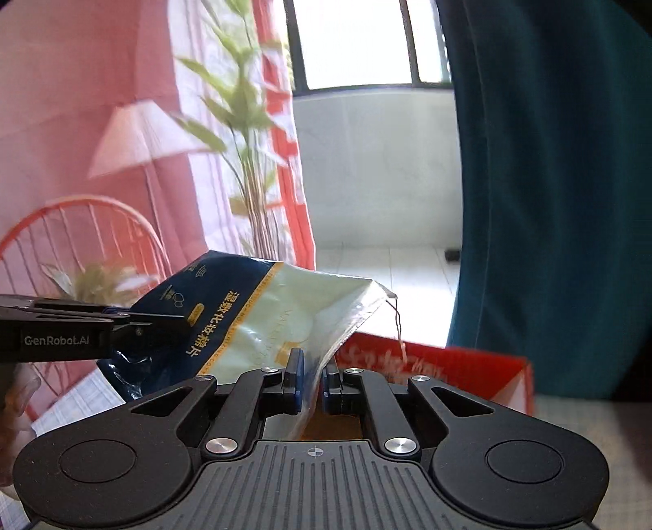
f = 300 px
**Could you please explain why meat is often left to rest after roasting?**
Resting lets the juices settle back through the meat, so it stays moist when it is carved.

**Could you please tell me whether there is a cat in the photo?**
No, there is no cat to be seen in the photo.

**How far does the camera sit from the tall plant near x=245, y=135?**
About 680 millimetres.

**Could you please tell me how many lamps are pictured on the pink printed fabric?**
There is one lamp pictured on the fabric.

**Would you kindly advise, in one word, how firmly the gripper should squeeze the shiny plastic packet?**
Gently

